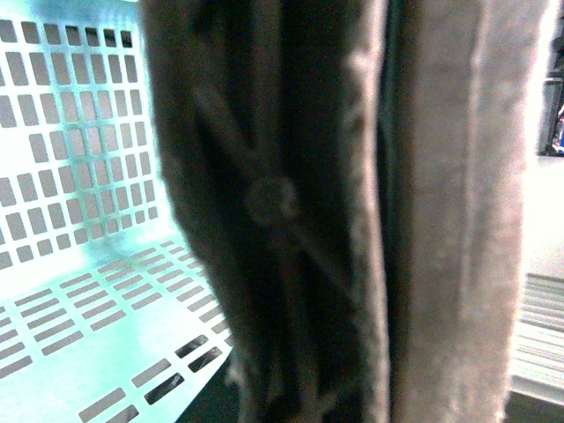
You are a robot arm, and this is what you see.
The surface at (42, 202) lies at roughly 258 mm from the camera.
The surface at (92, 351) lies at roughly 221 mm from the camera.
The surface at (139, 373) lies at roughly 208 mm from the camera.
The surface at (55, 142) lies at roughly 253 mm from the camera.
